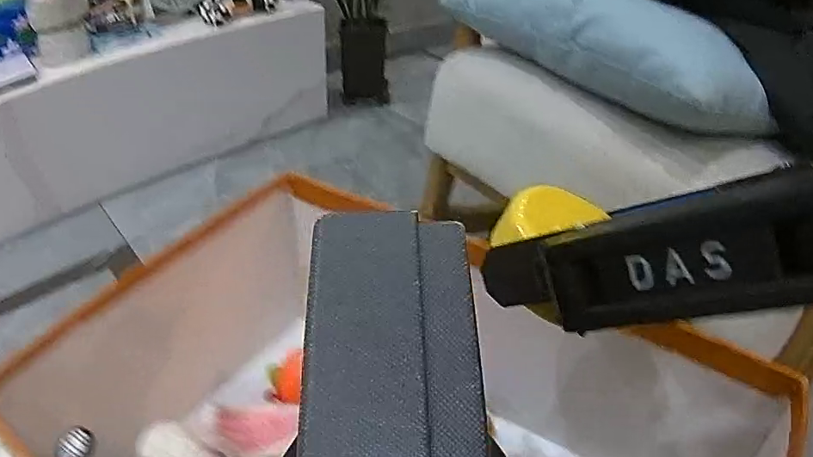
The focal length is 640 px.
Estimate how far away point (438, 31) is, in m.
2.01
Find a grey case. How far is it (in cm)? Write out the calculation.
Pixel: (389, 379)
Edges: (301, 415), (485, 415)
Size in the image = 485 − 301 = 184 px
Real size ≈ 3.1 cm
Distance from the camera = focal length × real size / size in the image = 640 × 3.1 / 184 = 10.8 cm
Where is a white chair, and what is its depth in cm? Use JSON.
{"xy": [569, 129], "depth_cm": 71.3}
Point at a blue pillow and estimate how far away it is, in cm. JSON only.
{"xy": [612, 47], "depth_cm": 61.7}
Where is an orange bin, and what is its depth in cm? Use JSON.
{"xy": [626, 404], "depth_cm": 30.0}
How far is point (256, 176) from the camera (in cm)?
136.9
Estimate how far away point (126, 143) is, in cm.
126.6
